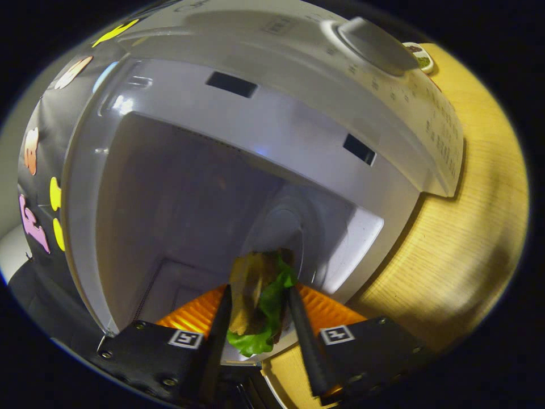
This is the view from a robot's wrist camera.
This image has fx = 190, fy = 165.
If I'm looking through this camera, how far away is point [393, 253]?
126 mm

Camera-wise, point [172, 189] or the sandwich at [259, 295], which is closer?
the sandwich at [259, 295]

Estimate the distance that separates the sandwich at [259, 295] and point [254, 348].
53 mm

